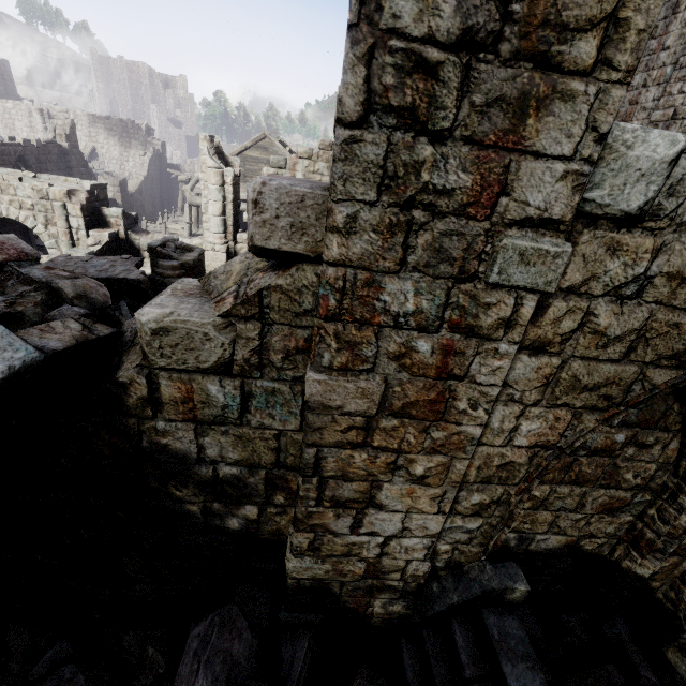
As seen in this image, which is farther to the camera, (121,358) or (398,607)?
(398,607)

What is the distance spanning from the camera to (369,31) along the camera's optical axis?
1.42m

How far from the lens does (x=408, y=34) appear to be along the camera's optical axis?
1.43 metres

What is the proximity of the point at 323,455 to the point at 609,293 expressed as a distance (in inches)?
91.3

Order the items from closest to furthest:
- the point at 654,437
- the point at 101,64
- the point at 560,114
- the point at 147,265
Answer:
the point at 560,114 → the point at 654,437 → the point at 147,265 → the point at 101,64

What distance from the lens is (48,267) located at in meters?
3.00

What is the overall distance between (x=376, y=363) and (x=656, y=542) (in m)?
4.24

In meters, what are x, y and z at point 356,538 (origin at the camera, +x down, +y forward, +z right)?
(1.71, 3.00, 0.12)

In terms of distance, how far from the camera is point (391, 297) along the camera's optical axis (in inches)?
77.5

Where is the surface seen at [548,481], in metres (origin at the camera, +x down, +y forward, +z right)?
(1.49, 3.67, 2.20)

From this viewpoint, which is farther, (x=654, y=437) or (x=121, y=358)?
(x=654, y=437)

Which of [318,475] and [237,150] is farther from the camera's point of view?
[237,150]

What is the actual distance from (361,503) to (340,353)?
1.42m

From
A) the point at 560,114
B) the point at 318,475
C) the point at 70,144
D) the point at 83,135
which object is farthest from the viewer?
the point at 83,135

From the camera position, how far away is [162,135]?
7825 cm

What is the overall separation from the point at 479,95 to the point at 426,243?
2.20ft

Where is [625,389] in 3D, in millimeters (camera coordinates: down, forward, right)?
(379, 2789, 2297)

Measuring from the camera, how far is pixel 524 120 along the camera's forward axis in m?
1.59

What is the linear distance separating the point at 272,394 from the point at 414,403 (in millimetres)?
1085

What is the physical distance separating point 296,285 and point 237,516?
7.92 ft

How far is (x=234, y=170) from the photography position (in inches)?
568

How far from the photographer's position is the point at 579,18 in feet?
4.68

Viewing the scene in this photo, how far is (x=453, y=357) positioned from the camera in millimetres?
2176
